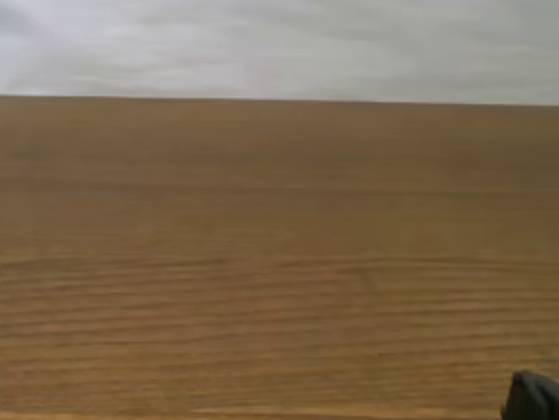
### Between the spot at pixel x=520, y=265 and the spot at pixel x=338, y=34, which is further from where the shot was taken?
spot at pixel x=338, y=34

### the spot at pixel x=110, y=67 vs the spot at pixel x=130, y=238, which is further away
spot at pixel x=110, y=67

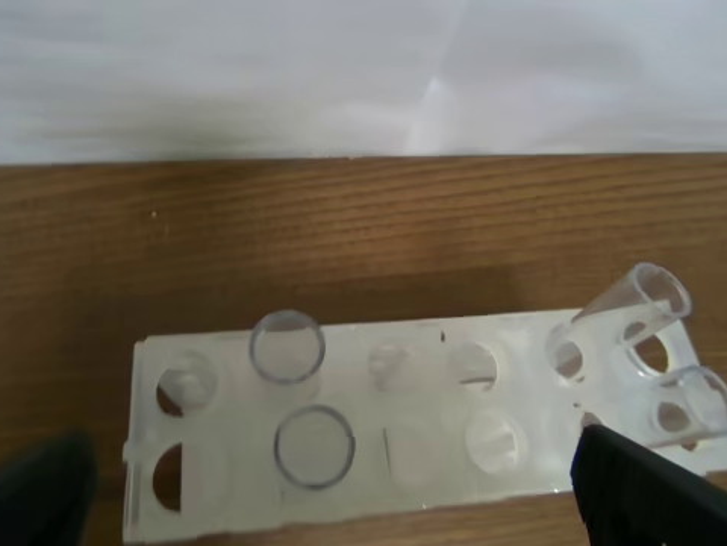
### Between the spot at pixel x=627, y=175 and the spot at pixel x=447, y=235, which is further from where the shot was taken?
spot at pixel x=627, y=175

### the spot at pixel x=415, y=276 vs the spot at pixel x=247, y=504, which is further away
spot at pixel x=415, y=276

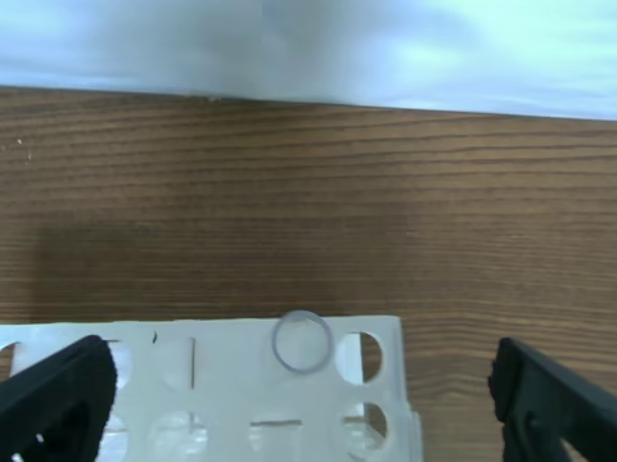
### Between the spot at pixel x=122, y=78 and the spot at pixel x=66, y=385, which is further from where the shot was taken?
spot at pixel x=122, y=78

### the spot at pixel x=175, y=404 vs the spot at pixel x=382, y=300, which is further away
spot at pixel x=382, y=300

